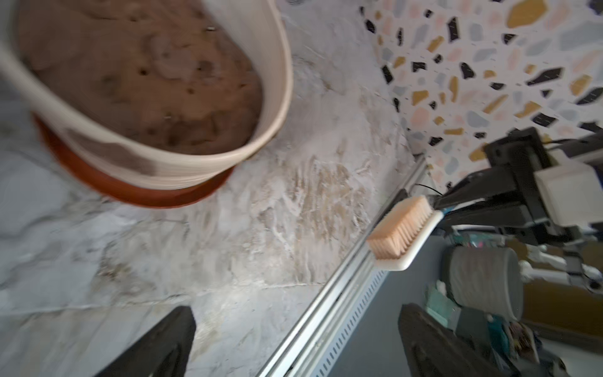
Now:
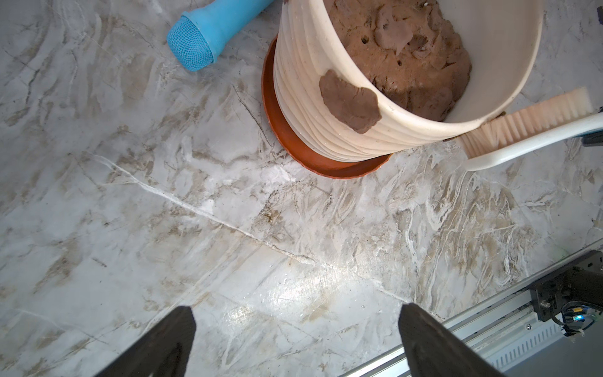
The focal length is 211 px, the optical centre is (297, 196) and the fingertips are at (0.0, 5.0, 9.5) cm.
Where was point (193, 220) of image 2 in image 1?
out of view
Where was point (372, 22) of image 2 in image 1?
[147, 51]
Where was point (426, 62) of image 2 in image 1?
[220, 87]
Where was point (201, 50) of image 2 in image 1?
out of view
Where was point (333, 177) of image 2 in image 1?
[179, 206]
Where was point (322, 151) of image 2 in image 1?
[150, 186]
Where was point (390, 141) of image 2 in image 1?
[192, 174]
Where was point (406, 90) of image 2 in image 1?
[207, 116]
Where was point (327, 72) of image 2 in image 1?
[69, 131]
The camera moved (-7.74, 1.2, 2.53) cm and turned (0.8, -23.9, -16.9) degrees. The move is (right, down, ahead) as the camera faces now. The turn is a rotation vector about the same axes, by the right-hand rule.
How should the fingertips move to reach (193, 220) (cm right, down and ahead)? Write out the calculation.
Match in image 1: out of view, so can't triangulate
Depth by eye ≈ 26.8 cm
Right of the camera = (x − centre x) × depth / focal length = (193 − 297) × 26.8 / 211 = -13.2 cm
Down from the camera = (y − centre y) × depth / focal length = (220 − 196) × 26.8 / 211 = 3.0 cm
Offset = (right, down, depth) − fingertips = (-13.2, 3.0, 26.8) − (0.0, 5.0, 9.5) = (-13.2, -2.0, 17.3) cm
Between the fingers? no
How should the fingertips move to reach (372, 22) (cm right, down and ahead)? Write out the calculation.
Match in image 1: (147, 51)
Lens distortion: small
Without the rotation = (147, 51) rotated by (-0.8, 23.9, 16.9) degrees = (292, 55)
Shift in x = 292 − 372 = -80 px
Pixels from centre = 292 − 297 = -5 px
Depth = (focal length × move right − pixels from centre × move ahead) / shift = (211 × (-7.74) − (-5) × 2.53) / (-80) = (-1633.14 − (-12.65)) / (-80) = -1620.49 / (-80) = 20.3 cm
Right of the camera ≈ 7.2 cm
Down from the camera ≈ -15.7 cm
Offset = (right, down, depth) − fingertips = (7.2, -15.7, 20.3) − (0.0, 5.0, 9.5) = (7.2, -20.7, 10.8) cm
Between the fingers? no
